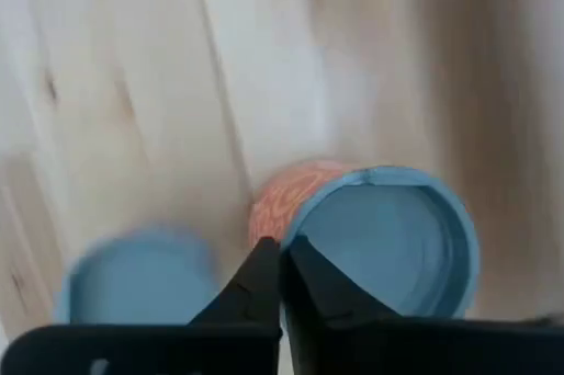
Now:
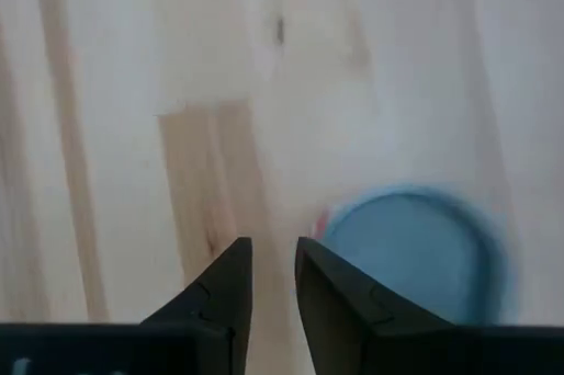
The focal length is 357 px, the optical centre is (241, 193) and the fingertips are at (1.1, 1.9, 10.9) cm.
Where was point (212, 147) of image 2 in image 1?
[5, 197]
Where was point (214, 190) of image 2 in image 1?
[13, 236]
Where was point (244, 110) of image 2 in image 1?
[28, 162]
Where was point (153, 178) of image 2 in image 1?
out of view
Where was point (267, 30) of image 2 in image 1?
[38, 77]
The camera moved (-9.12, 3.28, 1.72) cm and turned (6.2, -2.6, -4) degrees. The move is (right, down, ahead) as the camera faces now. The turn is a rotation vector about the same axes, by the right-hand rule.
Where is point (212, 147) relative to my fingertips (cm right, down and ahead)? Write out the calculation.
Same point in image 1: (5, 197)
Lens distortion: small
Without the rotation = (5, 197) rotated by (-6.2, 2.6, 4) degrees = (26, 220)
Disparity in x = 26 − 212 = -186 px
Pixels from centre = 26 − 241 = -215 px
Depth = (focal length × move right − pixels from centre × move ahead) / disparity = (357 × (-9.12) − (-215) × 1.72) / (-186) = (-3255.84 − (-369.8)) / (-186) = -2886.04 / (-186) = 15.5 cm
Right of the camera = (x − centre x) × depth / focal length = (212 − 241) × 15.5 / 357 = -1.3 cm
Down from the camera = (y − centre y) × depth / focal length = (147 − 193) × 15.5 / 357 = -2.0 cm
From the fingertips = (right, down, depth) − fingertips = (-1.3, -2.0, 15.5) − (1.1, 1.9, 10.9) = (-2.4, -3.9, 4.6) cm
Is that point where the fingertips would close? no
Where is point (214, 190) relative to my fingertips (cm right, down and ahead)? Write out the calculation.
Same point in image 1: (13, 236)
Lens distortion: small
Without the rotation = (13, 236) rotated by (-6.2, 2.6, 4) degrees = (28, 259)
Disparity in x = 28 − 214 = -186 px
Pixels from centre = 28 − 241 = -213 px
Depth = (focal length × move right − pixels from centre × move ahead) / disparity = (357 × (-9.12) − (-213) × 1.72) / (-186) = (-3255.84 − (-366.36)) / (-186) = -2889.48 / (-186) = 15.5 cm
Right of the camera = (x − centre x) × depth / focal length = (214 − 241) × 15.5 / 357 = -1.2 cm
Down from the camera = (y − centre y) × depth / focal length = (190 − 193) × 15.5 / 357 = -0.1 cm
From the fingertips = (right, down, depth) − fingertips = (-1.2, -0.1, 15.5) − (1.1, 1.9, 10.9) = (-2.3, -2.0, 4.6) cm
Is that point where the fingertips would close? no
